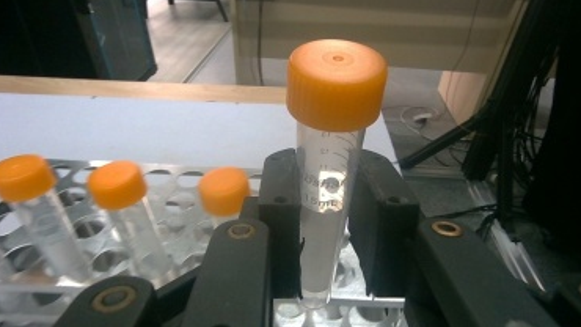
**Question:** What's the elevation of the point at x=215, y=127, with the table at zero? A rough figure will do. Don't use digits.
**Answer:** zero centimetres

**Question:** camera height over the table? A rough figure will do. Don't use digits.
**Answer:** seventeen centimetres

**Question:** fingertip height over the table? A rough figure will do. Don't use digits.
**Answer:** eleven centimetres

